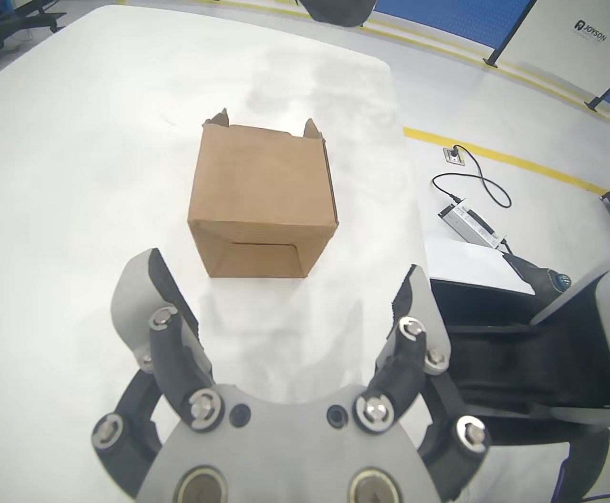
Q: what depth is the power adapter near [472, 222] at
A: 1.00 meters.
Q: Range to the surface at [441, 27]?
A: 2.02 meters.
Q: Check which of the surface at [486, 128] and the surface at [245, 6] is farther from the camera.
A: The surface at [245, 6].
